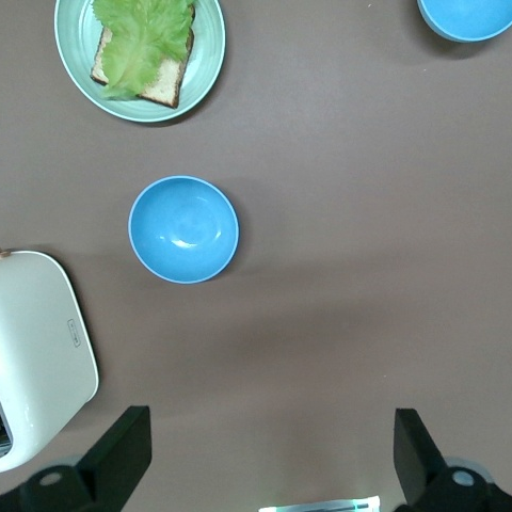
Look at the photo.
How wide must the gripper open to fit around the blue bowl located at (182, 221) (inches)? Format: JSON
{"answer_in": 5.3}

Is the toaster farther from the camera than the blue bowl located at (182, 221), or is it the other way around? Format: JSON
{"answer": "blue bowl"}

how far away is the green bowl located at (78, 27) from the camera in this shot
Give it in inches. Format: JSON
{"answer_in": 19.6}

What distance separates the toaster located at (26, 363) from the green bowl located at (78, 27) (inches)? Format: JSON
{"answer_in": 15.7}

